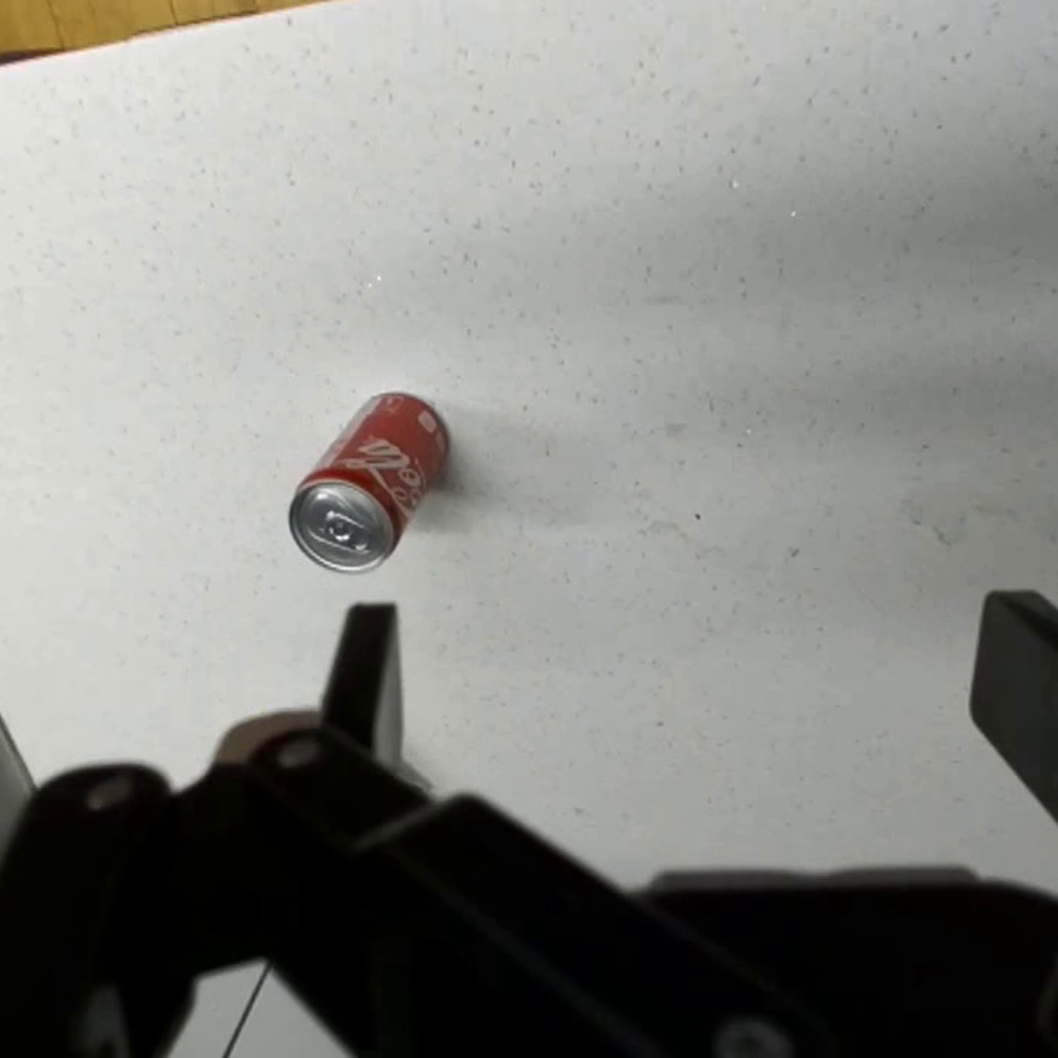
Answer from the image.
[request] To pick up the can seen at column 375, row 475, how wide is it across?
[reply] Around 53 millimeters across.
